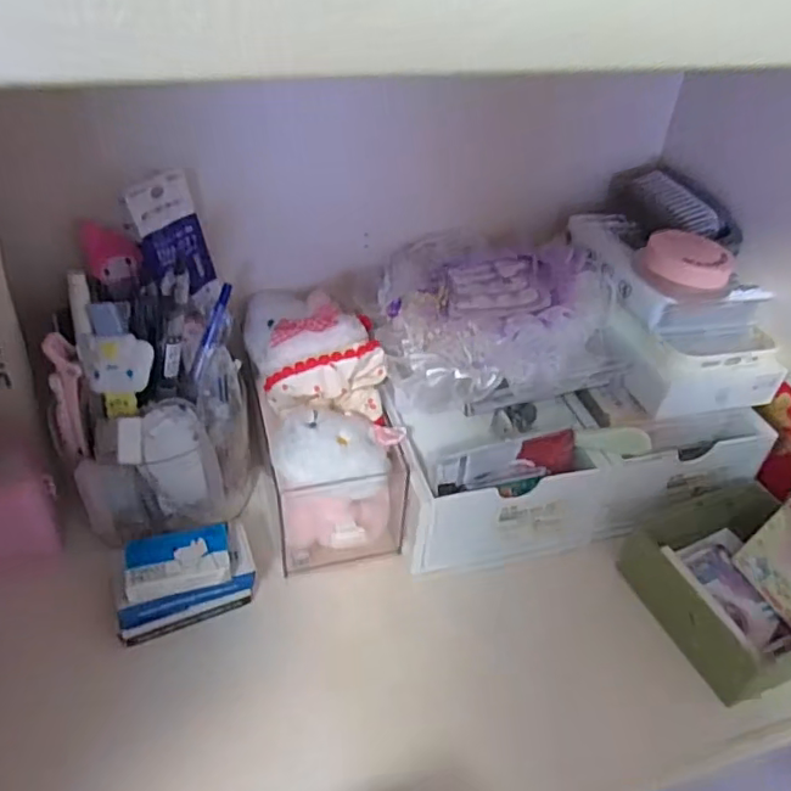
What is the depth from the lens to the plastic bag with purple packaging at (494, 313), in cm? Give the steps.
Edges: (376, 298), (613, 298)
True span across the view: about 15.0 cm
Span in the image = 613 - 376 = 237 px
Focal length: about 680 px
Depth = focal length * true span / span in the image = 680 * 15.0 / 237 = 43.0 cm
